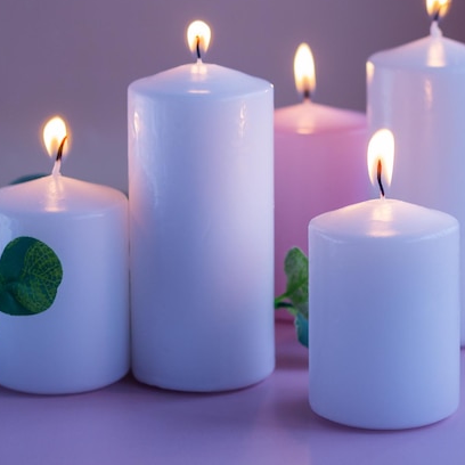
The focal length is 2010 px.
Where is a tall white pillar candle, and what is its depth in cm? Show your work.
Pixel: (203, 227)
Edges: (200, 22), (203, 388)
Size in pixels = √((203 − 200)² + (388 − 22)²) = 366 px
True size ≈ 17.0 cm
Depth = focal length × true size ÷ size in pixels = 2010 × 17.0 ÷ 366 = 93.4 cm
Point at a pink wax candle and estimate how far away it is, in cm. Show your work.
Pixel: (312, 162)
Edges: (287, 317), (308, 46)
Size in pixels = √((308 − 287)² + (317 − 46)²) = 272 px
True size ≈ 13.9 cm
Depth = focal length × true size ÷ size in pixels = 2010 × 13.9 ÷ 272 = 102.7 cm
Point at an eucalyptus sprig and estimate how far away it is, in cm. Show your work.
Pixel: (295, 292)
Edges: (293, 247), (303, 345)
Size in pixels = √((303 − 293)² + (345 − 247)²) = 99 px
True size ≈ 4.8 cm
Depth = focal length × true size ÷ size in pixels = 2010 × 4.8 ÷ 99 = 97.5 cm
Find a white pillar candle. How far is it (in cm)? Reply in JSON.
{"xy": [449, 149], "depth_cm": 98.1}
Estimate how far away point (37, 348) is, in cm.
93.7
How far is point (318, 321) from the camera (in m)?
0.899
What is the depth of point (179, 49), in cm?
133.4
